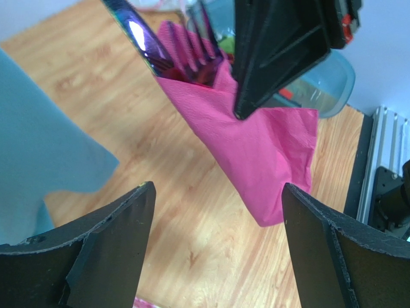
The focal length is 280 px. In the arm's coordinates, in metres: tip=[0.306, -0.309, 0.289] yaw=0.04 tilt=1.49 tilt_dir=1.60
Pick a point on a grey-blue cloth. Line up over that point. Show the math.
Grey-blue cloth: at (6, 128)
Where the gripper would land: (172, 286)
Error right in the image ≈ -0.132 m
Error up in the image ≈ 0.043 m
Image right, in the arm's axes = (cos(yaw), sin(yaw)) = (cos(0.04), sin(0.04)) = (0.999, 0.040)
Image up, in the arm's axes = (-sin(yaw), cos(yaw)) = (-0.040, 0.999)
Move = error right × image right + error up × image up = -0.132 × (0.999, 0.040) + 0.043 × (-0.040, 0.999) = (-0.134, 0.038) m
Target = tip + move = (0.306, -0.309) + (-0.134, 0.038) = (0.172, -0.271) m
Length of the move = √((-0.134)² + 0.038²) = 0.139 m
Lined up already (within 0.02 m)? 0.139 ≥ 0.02, so no
